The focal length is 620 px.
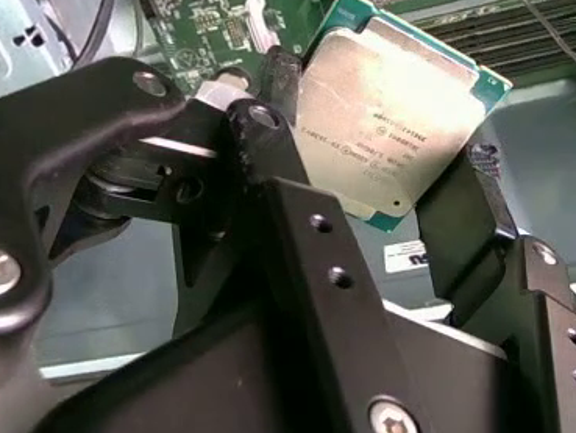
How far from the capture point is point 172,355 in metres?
0.070

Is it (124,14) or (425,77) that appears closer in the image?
(425,77)

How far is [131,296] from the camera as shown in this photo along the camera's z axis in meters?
0.297

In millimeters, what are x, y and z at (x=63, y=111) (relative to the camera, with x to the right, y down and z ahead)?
(-32, -15, 90)

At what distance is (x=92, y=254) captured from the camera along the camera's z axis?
1.094ft

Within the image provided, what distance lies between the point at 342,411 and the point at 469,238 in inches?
3.11

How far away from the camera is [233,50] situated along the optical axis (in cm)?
32.5

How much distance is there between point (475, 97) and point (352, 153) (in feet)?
0.105

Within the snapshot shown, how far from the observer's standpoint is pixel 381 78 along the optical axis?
5.34 inches

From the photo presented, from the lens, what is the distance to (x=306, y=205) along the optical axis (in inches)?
3.57

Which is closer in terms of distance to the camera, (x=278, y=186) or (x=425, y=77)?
(x=278, y=186)

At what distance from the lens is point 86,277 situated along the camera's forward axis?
319 millimetres

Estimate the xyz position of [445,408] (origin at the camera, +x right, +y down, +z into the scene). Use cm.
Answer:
(2.0, 2.4, 8.0)

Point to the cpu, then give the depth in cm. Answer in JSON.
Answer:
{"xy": [387, 124], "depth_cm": 14.3}

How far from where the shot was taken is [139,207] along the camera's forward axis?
4.23 inches

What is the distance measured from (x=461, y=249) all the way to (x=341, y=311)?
0.068m

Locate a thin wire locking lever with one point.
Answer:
(550, 27)

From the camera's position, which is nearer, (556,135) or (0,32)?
(0,32)
